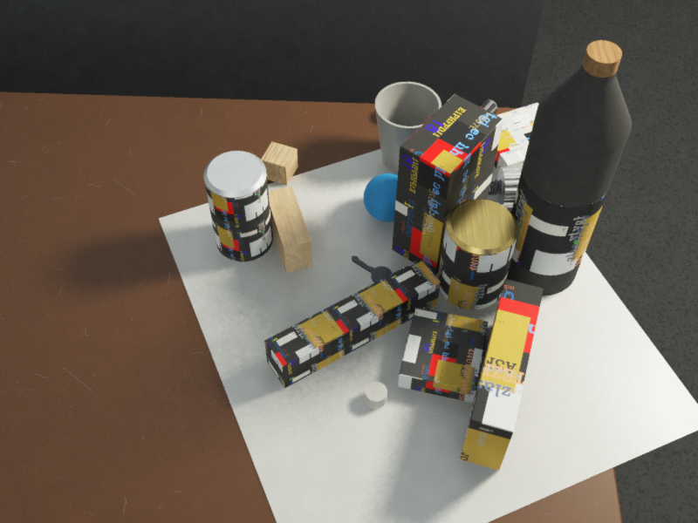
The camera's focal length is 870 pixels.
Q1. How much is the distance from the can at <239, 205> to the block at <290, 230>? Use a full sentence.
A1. The block at <290, 230> lies at a distance from the can at <239, 205> of about 3.0 inches.

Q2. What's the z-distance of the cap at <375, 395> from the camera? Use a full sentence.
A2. Relative to the camera, the cap at <375, 395> sits at a depth of 34.6 inches.

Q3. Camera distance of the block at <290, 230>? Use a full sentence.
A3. The distance from the camera to the block at <290, 230> is 38.0 inches.

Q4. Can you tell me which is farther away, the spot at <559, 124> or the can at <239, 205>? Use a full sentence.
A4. Measured from the camera, the farther of the spot at <559, 124> and the can at <239, 205> is the can at <239, 205>.

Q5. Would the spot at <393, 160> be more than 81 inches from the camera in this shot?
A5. No.

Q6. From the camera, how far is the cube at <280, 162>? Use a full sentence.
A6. The camera's distance to the cube at <280, 162> comes out to 41.1 inches.

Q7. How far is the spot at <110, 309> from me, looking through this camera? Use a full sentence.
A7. The estimated depth of the spot at <110, 309> from the camera is 37.8 inches.

